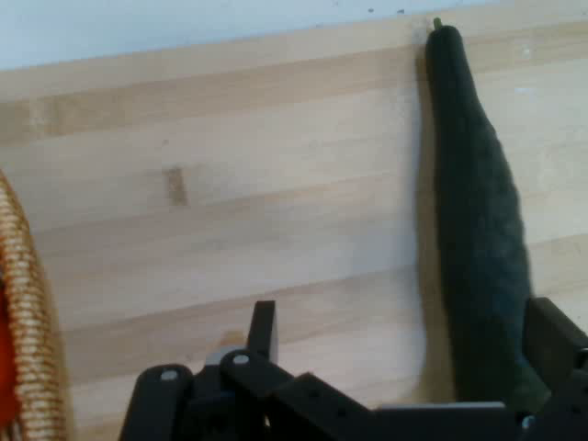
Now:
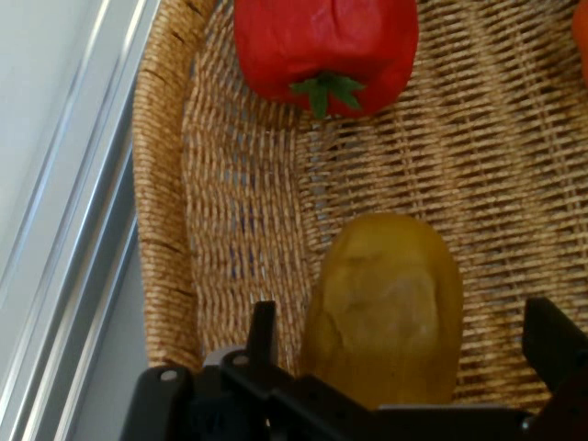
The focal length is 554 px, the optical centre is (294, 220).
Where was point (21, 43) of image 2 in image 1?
out of view
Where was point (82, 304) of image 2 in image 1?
out of view
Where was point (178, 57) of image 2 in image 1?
out of view
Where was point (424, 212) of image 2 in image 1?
out of view
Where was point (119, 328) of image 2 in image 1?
out of view
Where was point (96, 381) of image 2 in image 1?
out of view
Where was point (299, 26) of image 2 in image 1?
out of view
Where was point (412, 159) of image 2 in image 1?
out of view
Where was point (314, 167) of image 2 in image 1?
out of view
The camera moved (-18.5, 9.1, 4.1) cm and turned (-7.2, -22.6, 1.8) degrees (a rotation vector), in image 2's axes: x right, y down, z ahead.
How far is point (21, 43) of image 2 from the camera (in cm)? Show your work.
Match in image 1: out of view, so can't triangulate
Estimated depth ≈ 39.8 cm
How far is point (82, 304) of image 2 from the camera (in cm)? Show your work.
Match in image 1: out of view, so can't triangulate
Estimated depth ≈ 34.0 cm
